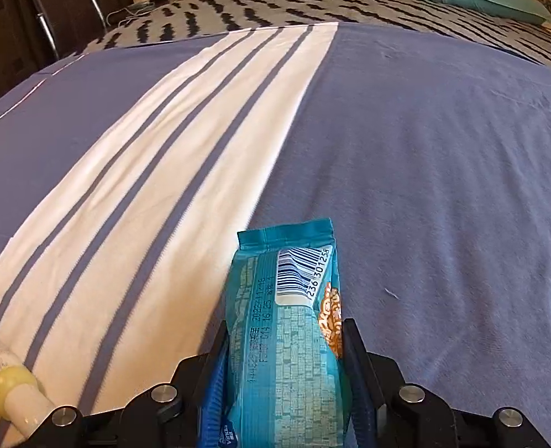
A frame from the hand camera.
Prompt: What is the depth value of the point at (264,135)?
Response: 10.4 inches

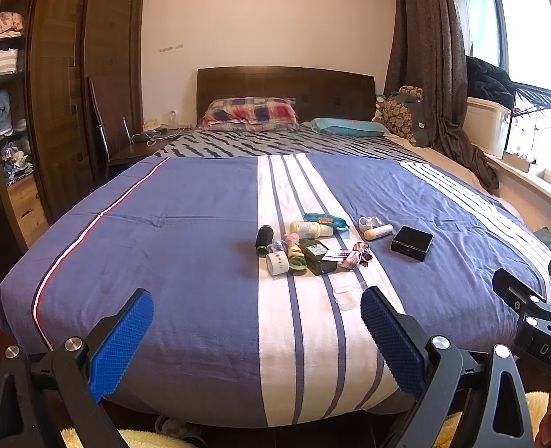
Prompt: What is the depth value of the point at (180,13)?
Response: 60.0 inches

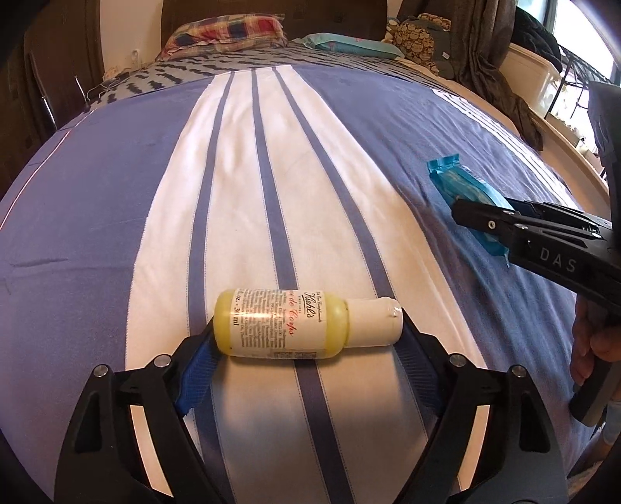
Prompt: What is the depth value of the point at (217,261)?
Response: 5.4 inches

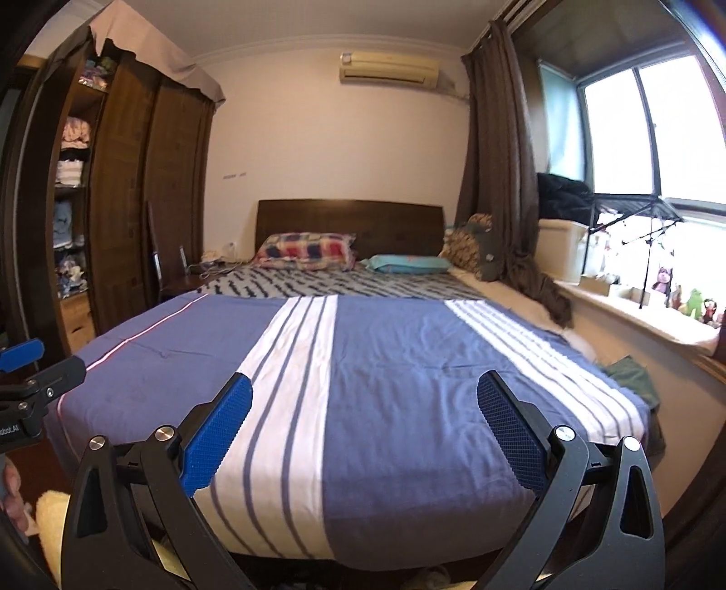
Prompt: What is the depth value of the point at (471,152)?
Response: 76.1 inches

